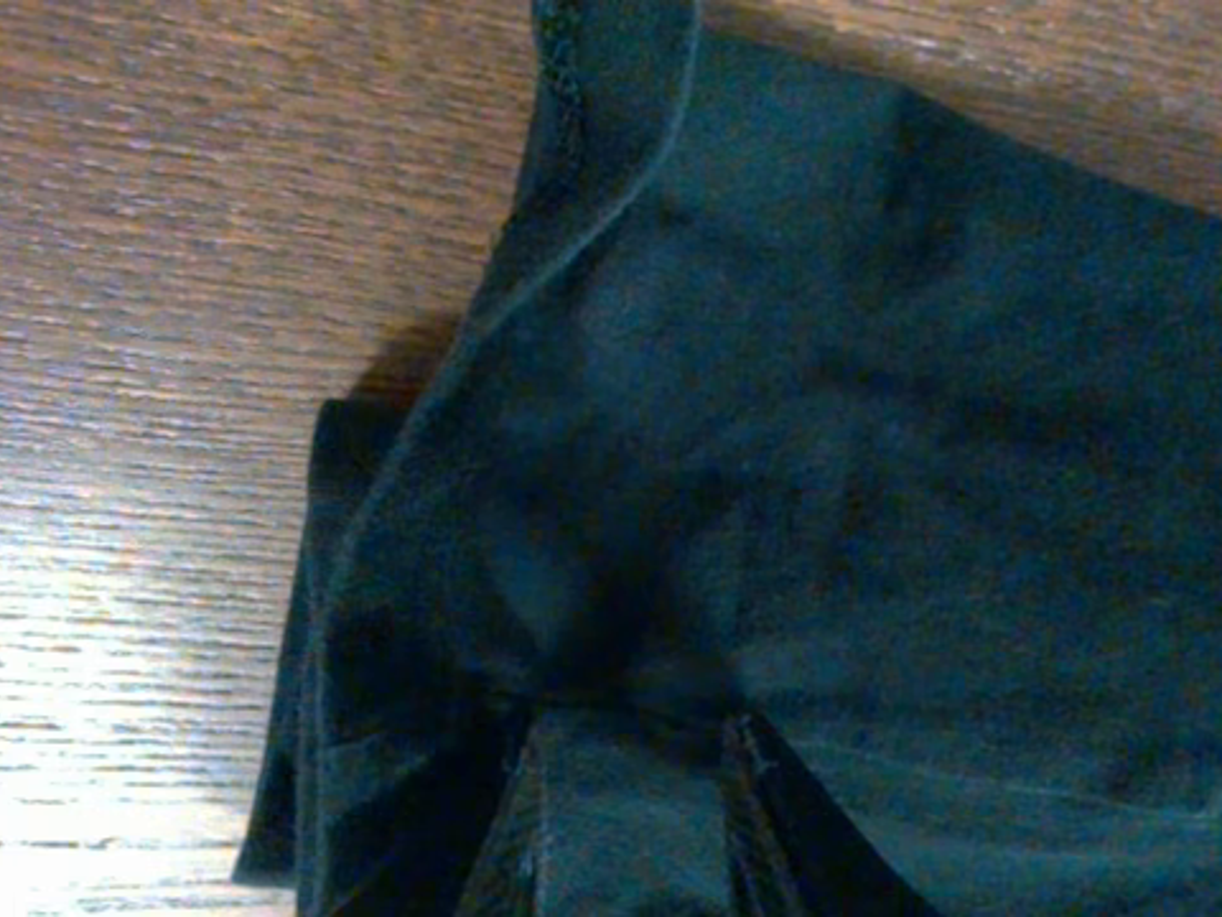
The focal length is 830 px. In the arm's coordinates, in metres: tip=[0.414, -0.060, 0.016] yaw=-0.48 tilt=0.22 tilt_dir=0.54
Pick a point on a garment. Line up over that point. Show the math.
Garment: pixel (912, 459)
Going straight down, the gripper lands at: (616, 662)
Offset right in the picture: about 0.040 m
Offset up in the picture: about 0.029 m
Picture right, in the arm's axes = (cos(yaw), sin(yaw)) = (cos(-0.48), sin(-0.48)) = (0.887, -0.462)
Picture up, in the arm's axes = (-sin(yaw), cos(yaw)) = (0.462, 0.887)
Move = offset right * picture right + offset up * picture up = 0.040 * (0.887, -0.462) + 0.029 * (0.462, 0.887) = (0.049, 0.007) m
Target = tip + move = (0.414, -0.060) + (0.049, 0.007) = (0.463, -0.053) m
Length of the move = sqrt(0.049^2 + 0.007^2) = 0.049 m
Lined up already (within 0.02 m)? 0.049 >= 0.02, so no
